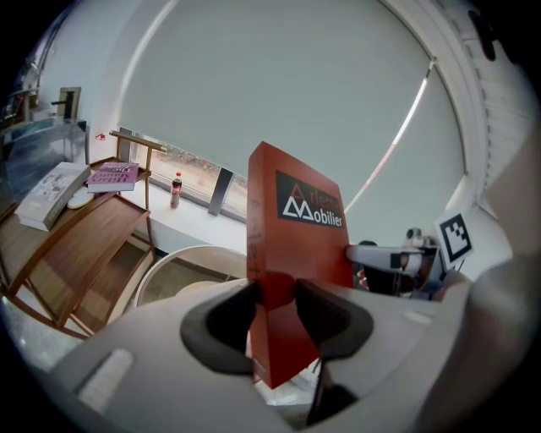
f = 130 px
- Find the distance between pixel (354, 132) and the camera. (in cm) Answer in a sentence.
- Its depth is about 58.1 centimeters.
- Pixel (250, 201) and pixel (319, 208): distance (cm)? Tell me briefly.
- roughly 7.8 centimeters
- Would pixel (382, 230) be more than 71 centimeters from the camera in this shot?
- yes
